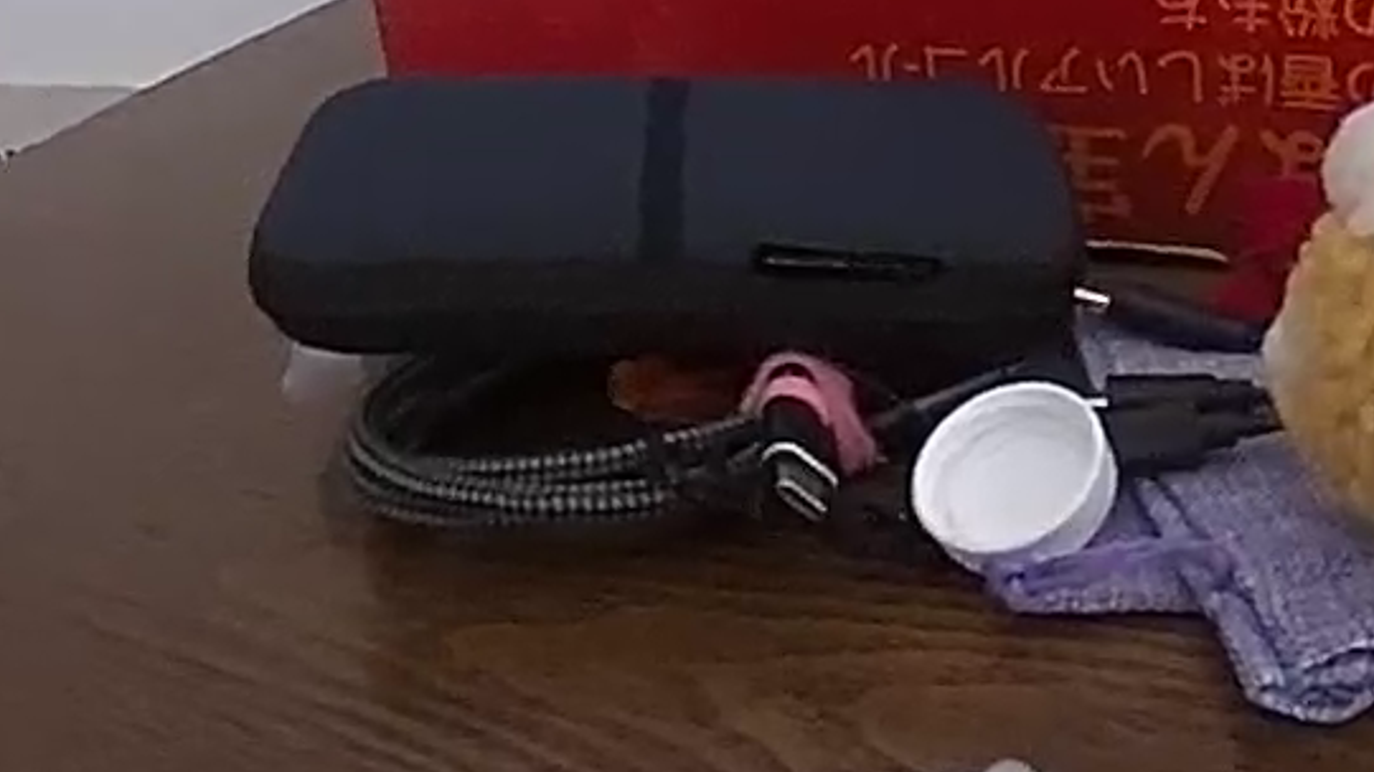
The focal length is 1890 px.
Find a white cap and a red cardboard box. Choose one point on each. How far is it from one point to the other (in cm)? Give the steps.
White cap: at (1019, 473), depth ≈ 28.2 cm
Red cardboard box: at (1161, 26), depth ≈ 34.4 cm
Offset across the image ≈ 9.4 cm
Depth offset = 34.4 - 28.2 = 6.2 cm
Distance = √(offset across the image² + depth offset²) = √(9.4² + 6.2²) = 11.3 cm
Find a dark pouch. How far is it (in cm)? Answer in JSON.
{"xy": [669, 255], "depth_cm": 30.3}
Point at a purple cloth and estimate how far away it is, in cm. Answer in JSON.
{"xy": [1281, 572], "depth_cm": 26.0}
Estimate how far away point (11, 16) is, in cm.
120.3
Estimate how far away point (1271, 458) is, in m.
0.29
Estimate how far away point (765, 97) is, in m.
0.33
